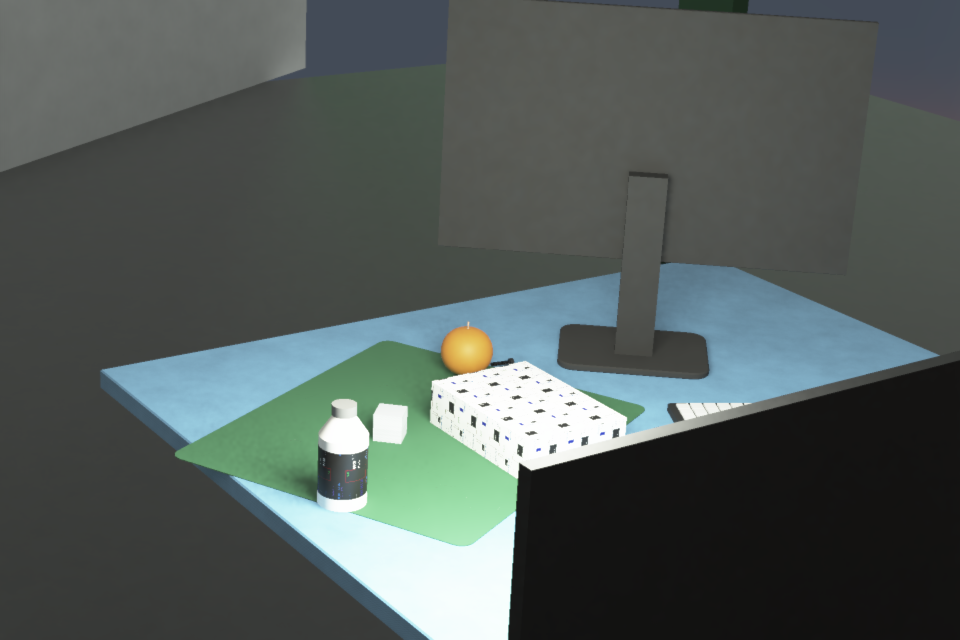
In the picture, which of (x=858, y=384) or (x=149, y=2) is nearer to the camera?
(x=858, y=384)

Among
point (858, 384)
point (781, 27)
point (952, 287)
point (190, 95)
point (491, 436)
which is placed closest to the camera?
point (858, 384)

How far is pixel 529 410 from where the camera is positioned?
7.499ft

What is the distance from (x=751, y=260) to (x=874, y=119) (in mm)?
4780

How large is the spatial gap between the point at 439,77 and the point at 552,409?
5.304 meters

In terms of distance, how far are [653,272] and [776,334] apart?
294 mm

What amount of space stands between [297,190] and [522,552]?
424.6 cm

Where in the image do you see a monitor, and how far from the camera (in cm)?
(652, 150), 254.6 cm

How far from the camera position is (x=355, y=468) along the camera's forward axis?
211.0cm

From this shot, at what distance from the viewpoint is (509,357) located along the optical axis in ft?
8.597

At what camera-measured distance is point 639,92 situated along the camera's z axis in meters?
2.519

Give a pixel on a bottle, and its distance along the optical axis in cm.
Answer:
[342,459], 210.0 cm

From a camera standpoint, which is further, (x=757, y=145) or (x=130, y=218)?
(x=130, y=218)

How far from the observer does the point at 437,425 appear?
236.8cm

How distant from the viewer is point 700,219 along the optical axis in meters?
2.576

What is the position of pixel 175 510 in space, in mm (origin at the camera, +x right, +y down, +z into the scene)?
(-620, 388, 3657)

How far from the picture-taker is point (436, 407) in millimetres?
2362

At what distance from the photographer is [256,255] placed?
5.194 meters

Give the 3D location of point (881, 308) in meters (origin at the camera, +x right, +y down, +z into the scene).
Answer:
(1.127, -0.032, 5.041)
